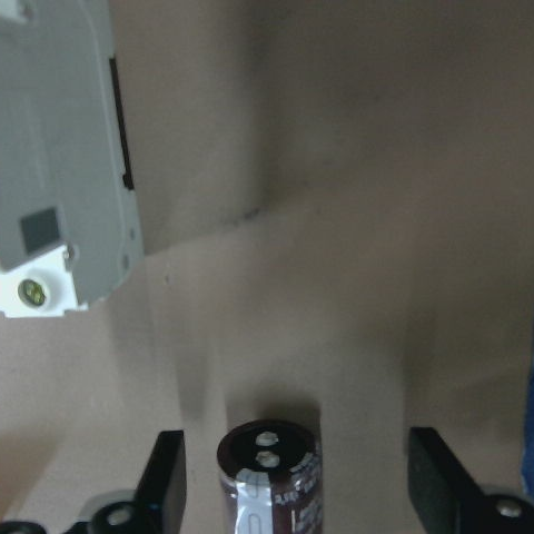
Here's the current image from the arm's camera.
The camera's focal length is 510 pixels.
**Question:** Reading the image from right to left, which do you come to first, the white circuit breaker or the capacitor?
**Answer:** The capacitor

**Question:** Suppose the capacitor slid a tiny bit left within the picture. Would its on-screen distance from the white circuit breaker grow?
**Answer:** No

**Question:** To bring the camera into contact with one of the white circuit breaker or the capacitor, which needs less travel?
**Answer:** The white circuit breaker

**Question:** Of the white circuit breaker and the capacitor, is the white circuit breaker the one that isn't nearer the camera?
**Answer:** No

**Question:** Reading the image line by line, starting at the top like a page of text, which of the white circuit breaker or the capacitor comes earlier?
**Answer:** The white circuit breaker

